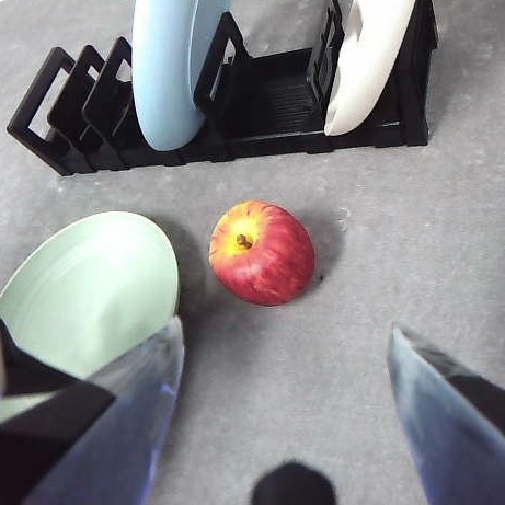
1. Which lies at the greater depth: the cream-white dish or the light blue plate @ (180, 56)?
I'd go with the light blue plate.
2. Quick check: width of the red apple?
Around 7.6 centimetres, I'd say.
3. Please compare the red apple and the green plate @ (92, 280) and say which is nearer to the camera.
Pretty sure it's the red apple.
